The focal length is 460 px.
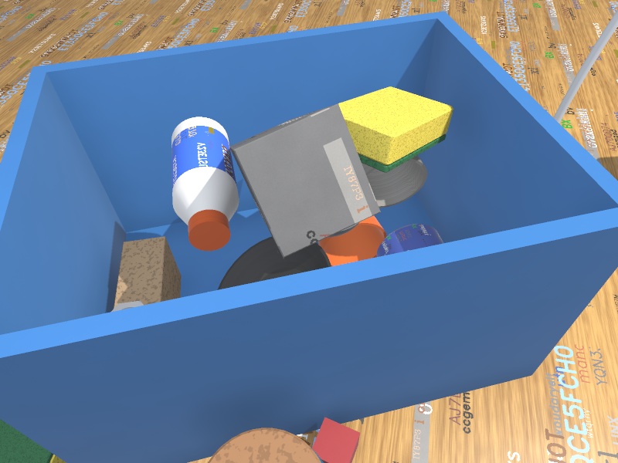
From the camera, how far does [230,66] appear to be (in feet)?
1.456

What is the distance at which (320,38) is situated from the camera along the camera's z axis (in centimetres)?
44.4

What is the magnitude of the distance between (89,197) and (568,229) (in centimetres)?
41.9

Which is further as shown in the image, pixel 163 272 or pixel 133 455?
pixel 163 272

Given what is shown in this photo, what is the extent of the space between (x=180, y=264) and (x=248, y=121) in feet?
0.602

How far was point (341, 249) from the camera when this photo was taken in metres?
0.533

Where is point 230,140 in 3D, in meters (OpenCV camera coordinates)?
(-0.087, -0.101, 0.507)

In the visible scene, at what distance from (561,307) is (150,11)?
3.328ft

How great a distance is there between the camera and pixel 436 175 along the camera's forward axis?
52.8 cm

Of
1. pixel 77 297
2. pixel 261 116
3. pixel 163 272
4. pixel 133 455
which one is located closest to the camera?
pixel 133 455

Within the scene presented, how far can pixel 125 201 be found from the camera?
0.535 meters

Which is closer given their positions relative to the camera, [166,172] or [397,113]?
[397,113]

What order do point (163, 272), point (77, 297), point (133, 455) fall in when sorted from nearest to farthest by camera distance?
point (133, 455)
point (77, 297)
point (163, 272)

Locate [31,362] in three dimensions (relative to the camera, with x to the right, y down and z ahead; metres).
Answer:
(-0.142, 0.067, 0.233)

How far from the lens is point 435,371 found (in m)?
0.372

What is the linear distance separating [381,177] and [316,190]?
237mm

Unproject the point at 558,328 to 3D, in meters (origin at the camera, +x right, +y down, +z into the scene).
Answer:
(0.199, 0.077, 0.365)

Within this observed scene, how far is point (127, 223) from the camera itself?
560 mm

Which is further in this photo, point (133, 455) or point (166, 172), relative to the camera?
point (166, 172)

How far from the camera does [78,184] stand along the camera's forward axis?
0.434 m

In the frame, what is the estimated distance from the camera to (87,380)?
25.9cm

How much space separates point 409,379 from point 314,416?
86 mm

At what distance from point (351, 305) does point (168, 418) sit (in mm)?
161
